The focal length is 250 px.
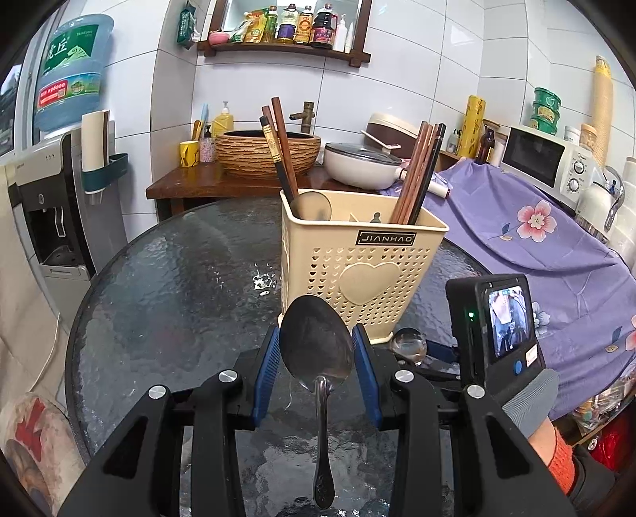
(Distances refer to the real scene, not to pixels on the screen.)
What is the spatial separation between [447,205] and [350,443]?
30.81 inches

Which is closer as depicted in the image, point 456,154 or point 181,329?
point 181,329

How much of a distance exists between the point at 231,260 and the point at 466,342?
1.122 feet

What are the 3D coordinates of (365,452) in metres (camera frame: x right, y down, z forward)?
(0.042, 0.163, 0.167)

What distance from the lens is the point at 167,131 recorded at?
678mm

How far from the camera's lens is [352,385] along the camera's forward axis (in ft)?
0.743

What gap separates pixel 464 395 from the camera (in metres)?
0.063

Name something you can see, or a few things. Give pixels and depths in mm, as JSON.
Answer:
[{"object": "polished steel spoon", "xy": [315, 344], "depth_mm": 114}]

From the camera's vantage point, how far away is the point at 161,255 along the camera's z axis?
35.4 cm

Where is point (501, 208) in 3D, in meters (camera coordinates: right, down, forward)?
(0.699, -0.226, 0.712)

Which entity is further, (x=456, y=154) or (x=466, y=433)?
(x=456, y=154)

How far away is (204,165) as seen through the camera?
864mm

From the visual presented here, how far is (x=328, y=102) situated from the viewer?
937 mm

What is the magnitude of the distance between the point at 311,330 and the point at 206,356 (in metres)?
0.172

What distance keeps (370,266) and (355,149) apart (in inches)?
28.28

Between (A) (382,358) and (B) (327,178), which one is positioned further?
(B) (327,178)

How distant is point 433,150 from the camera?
0.217 m

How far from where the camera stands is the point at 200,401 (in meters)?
0.063
